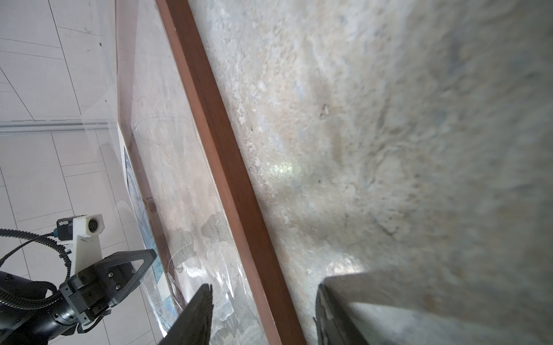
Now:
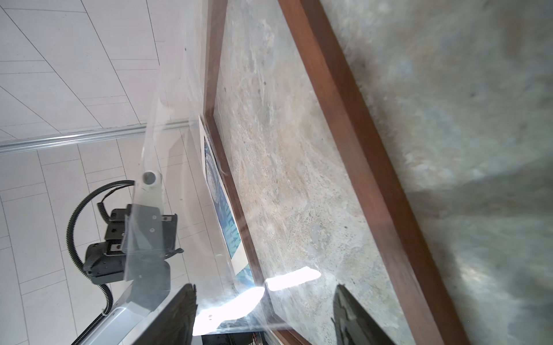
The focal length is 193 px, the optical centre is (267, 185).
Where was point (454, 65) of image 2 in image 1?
[304, 154]
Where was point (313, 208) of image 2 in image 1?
[224, 246]
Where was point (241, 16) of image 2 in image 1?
[153, 38]
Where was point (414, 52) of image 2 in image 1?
[281, 133]
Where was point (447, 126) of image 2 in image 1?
[305, 201]
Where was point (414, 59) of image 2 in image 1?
[282, 138]
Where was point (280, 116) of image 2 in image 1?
[192, 150]
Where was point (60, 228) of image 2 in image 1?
out of view
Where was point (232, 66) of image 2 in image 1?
[147, 83]
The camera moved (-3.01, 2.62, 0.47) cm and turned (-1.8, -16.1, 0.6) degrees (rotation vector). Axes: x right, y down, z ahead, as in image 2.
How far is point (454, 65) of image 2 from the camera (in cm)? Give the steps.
Match in image 1: (304, 154)
Lens distortion: small, but non-square pixels can throw off triangulation
Depth by eye ≈ 7.1 cm
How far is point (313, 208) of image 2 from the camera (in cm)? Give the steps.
Match in image 1: (224, 246)
Lens distortion: small
Without the rotation = (224, 246) rotated by (1.8, 16.1, -0.6) degrees = (280, 238)
Parallax in x = 280 - 313 = -33 px
Pixels from centre = 280 - 267 = 13 px
Depth = (focal length × move right - pixels from centre × move ahead) / parallax = (193 × (-3.01) - 13 × 0.47) / (-33) = (-580.93 - 6.11) / (-33) = -587.04 / (-33) = 17.8 cm
